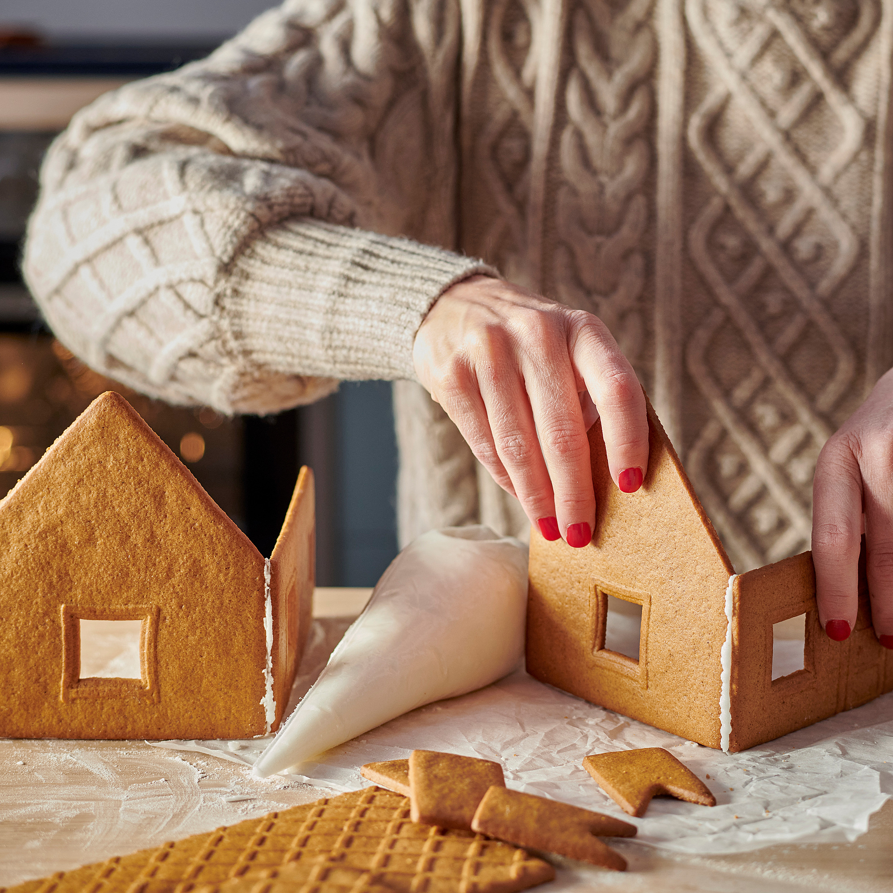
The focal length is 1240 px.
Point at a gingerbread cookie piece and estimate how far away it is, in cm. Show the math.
Pixel: (550, 827)
Endpoints: (477, 809), (632, 836)
Span in the image = sqrt((632 - 477)^2 + (836 - 809)^2) = 157 px
Real span: about 7.0 cm
Depth = focal length * real span / span in the image = 1240 * 7.0 / 157 = 55.3 cm
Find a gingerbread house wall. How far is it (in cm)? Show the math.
Pixel: (644, 574)
Endpoints: (644, 721), (650, 408)
Span in the image = sqrt((650 - 644)^2 + (721 - 408)^2) = 313 px
Real span: about 16.4 cm
Depth = focal length * real span / span in the image = 1240 * 16.4 / 313 = 65.0 cm
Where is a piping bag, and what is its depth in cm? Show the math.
Pixel: (414, 640)
Endpoints: (259, 777), (524, 546)
Span in the image = sqrt((524 - 259)^2 + (777 - 546)^2) = 352 px
Real span: about 19.4 cm
Depth = focal length * real span / span in the image = 1240 * 19.4 / 352 = 68.3 cm
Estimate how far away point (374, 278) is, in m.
0.773
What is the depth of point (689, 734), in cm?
64.1
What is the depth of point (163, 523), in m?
0.624
